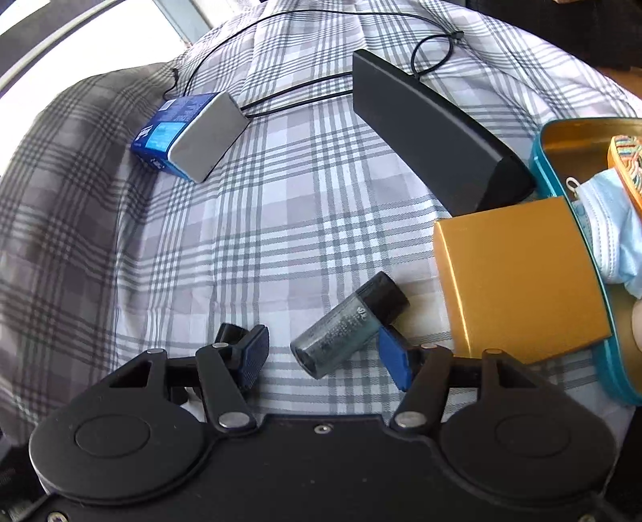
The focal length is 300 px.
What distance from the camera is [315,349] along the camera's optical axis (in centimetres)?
13.9

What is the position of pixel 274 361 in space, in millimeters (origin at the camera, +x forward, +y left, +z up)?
(193, 33, -67)

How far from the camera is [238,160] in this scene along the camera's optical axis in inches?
11.75

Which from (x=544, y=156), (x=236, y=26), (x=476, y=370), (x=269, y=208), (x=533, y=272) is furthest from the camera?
(x=236, y=26)

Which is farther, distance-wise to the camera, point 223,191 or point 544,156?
point 223,191

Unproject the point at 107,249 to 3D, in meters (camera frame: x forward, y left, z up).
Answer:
(0.304, 0.270, 0.015)

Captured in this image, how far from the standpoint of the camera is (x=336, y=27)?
0.38 metres

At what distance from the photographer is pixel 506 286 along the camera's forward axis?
0.412 ft

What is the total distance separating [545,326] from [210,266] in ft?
0.81

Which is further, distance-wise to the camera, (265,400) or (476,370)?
(265,400)

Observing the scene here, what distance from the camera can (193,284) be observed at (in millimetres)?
250

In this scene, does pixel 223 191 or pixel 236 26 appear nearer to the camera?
pixel 223 191

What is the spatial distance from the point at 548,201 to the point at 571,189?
0.182 feet

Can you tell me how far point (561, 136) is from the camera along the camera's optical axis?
164mm

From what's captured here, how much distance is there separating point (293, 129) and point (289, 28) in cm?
29.3

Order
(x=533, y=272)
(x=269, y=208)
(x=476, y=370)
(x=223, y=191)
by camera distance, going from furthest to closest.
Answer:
(x=223, y=191) → (x=269, y=208) → (x=533, y=272) → (x=476, y=370)

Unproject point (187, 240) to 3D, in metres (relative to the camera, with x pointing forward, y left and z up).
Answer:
(0.280, 0.137, 0.022)

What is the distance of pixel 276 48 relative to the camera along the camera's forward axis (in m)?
0.39

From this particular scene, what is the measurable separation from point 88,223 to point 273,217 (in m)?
0.25

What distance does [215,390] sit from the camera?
0.222 feet

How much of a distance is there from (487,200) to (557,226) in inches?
1.75

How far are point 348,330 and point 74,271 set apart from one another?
320mm

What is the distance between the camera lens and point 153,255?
295 millimetres
